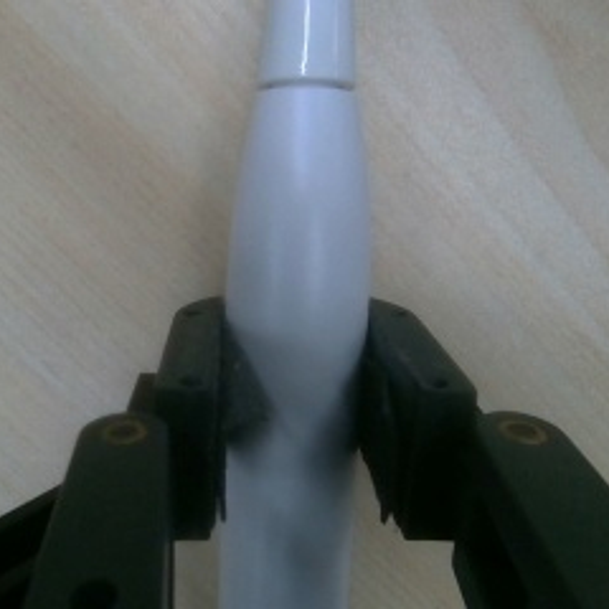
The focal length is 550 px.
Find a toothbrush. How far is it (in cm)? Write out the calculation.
Location: (295, 300)
Opposite edges: (226, 303), (366, 306)
Span in the image = sqrt((366 - 226)^2 + (306 - 303)^2) = 140 px
Actual span ≈ 2.2 cm
Depth = focal length * actual span / span in the image = 550 * 2.2 / 140 = 8.6 cm
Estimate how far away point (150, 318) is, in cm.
11.8
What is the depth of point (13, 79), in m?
0.108
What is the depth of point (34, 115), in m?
0.109
